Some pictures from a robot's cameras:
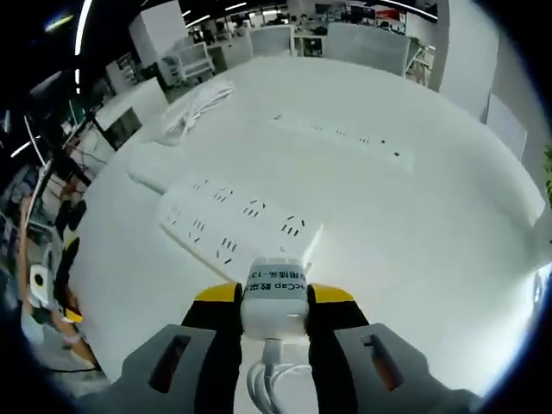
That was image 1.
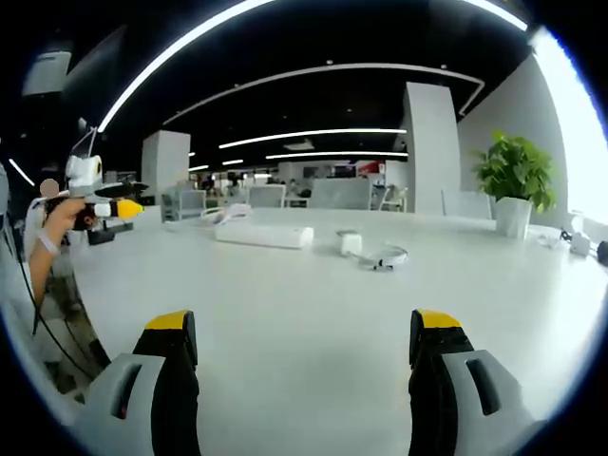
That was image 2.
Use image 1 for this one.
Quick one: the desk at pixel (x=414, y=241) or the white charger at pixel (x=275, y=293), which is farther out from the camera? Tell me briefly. The more distant is the desk.
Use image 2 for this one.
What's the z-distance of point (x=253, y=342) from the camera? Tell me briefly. Maybe 0.135 m.
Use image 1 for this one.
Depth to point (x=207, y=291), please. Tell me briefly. I'd estimate 0.089 m.
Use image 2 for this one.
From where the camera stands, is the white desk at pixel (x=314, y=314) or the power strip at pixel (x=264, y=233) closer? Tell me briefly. Looks like the white desk.
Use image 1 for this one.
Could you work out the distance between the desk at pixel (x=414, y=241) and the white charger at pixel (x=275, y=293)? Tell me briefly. I'd say 0.190 m.
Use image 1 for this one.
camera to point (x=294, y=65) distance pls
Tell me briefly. The camera is 0.541 m from point (x=294, y=65).
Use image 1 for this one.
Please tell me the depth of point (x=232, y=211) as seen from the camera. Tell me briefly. I'd say 0.208 m.
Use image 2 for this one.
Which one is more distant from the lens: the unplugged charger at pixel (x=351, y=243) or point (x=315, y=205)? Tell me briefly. Farther: point (x=315, y=205)
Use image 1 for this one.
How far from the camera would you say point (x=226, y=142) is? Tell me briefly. Depth: 0.311 m.
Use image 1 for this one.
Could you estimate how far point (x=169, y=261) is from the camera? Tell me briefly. The camera is 0.205 m from point (x=169, y=261).
